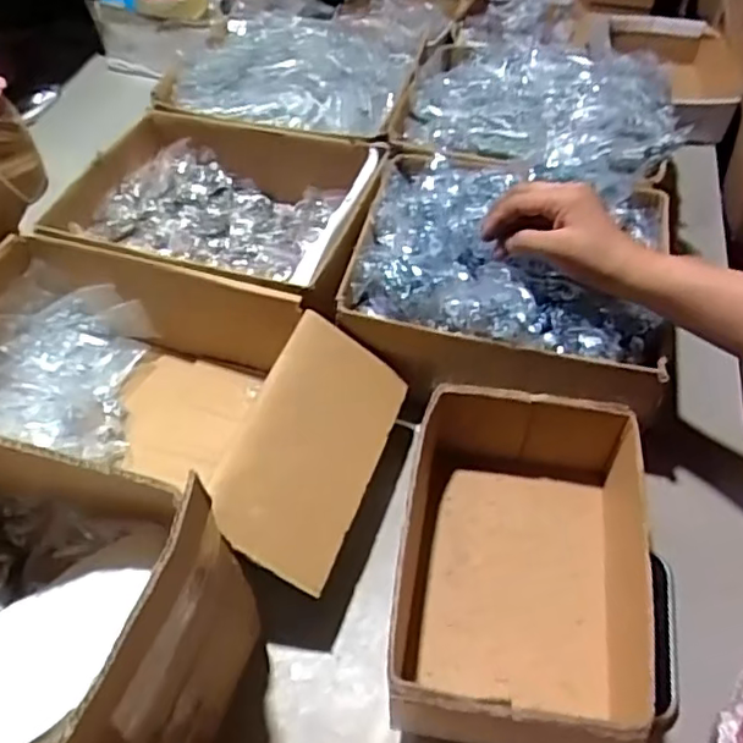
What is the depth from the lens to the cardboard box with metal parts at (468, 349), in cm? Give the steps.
Edge pixels: (342, 327), (669, 327)
Physical size parallel to the image plane ≈ 32.7 cm
Size in the image = 669 − 342 = 327 px
Focal length ≈ 730 px
Depth = focal length × physical size ÷ size in the image = 730 × 32.7 ÷ 327 = 73.0 cm
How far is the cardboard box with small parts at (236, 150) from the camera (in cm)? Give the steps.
Edge pixels: (38, 228), (381, 148)
Physical size parallel to the image plane ≈ 40.1 cm
Size in the image = √((381 − 38)² + (228 − 148)²) = 352 px
Depth = focal length × physical size ÷ size in the image = 730 × 40.1 ÷ 352 = 83.2 cm
